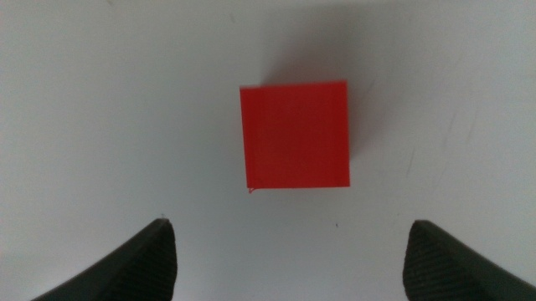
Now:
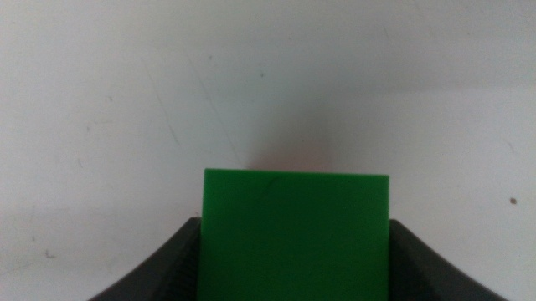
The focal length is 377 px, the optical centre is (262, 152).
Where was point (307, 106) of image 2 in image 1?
out of view
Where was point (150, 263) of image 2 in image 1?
on the gripper
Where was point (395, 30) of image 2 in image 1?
out of view
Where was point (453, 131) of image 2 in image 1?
out of view
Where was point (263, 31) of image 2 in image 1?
out of view
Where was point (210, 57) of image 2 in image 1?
out of view
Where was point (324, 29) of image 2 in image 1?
out of view
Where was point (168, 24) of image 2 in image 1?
out of view
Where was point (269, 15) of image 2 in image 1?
out of view
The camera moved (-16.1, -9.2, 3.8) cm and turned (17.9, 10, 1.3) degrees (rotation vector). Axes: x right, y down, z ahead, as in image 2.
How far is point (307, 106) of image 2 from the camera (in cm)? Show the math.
Same point in image 1: out of view, so can't triangulate
Depth ~ 20.6 cm
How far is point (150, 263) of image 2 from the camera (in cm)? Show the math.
Same point in image 1: it moves with the camera, so can't triangulate
Depth ~ 8.8 cm
